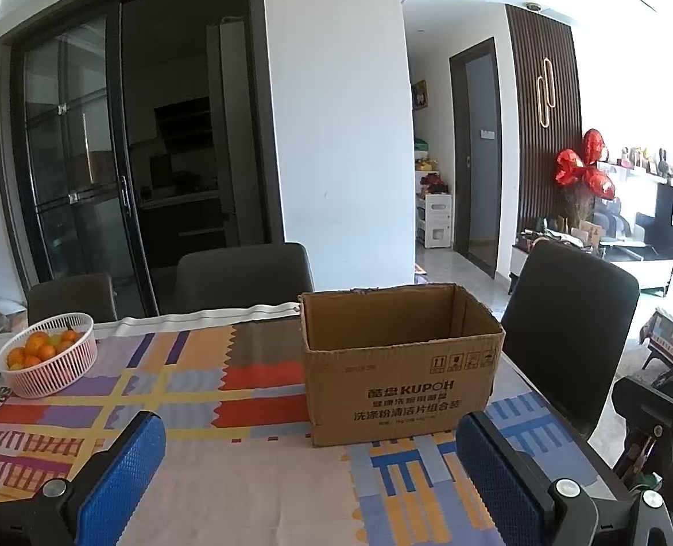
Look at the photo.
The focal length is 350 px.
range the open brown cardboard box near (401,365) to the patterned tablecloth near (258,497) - 0.22 metres
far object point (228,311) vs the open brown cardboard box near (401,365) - point (228,311)
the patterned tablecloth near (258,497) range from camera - 0.33 metres
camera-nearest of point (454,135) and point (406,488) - point (406,488)
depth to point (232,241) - 1.82 metres
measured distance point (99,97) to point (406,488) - 1.94 metres
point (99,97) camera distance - 1.30 metres
